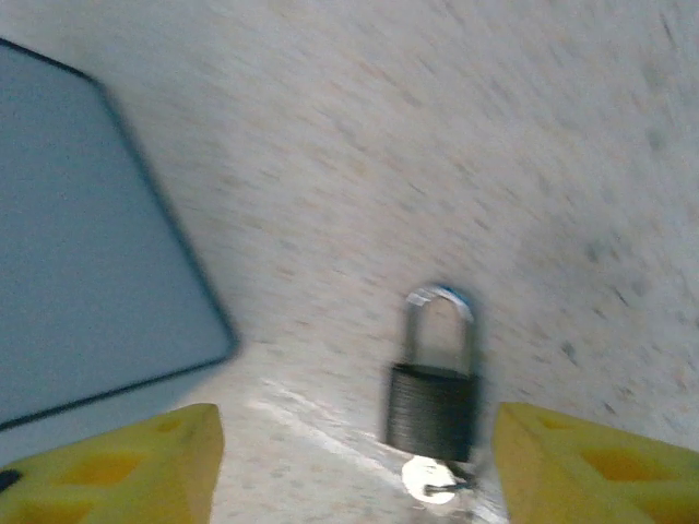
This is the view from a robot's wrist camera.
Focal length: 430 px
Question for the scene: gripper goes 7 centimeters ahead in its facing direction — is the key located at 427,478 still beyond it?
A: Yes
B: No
B: No
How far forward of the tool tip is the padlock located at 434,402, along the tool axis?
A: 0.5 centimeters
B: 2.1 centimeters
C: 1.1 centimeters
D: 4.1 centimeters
D: 4.1 centimeters
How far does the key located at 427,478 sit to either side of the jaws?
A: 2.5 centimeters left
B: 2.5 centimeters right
B: 2.5 centimeters right
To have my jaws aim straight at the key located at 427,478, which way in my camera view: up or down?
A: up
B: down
B: down
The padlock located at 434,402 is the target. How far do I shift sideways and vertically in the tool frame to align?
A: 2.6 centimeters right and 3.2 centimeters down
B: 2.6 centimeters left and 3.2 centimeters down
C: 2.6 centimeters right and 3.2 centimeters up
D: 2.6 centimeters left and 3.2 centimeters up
A: 2.6 centimeters right and 3.2 centimeters down
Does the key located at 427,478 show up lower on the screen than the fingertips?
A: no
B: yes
B: yes
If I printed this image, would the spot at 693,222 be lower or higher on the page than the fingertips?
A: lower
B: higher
B: higher
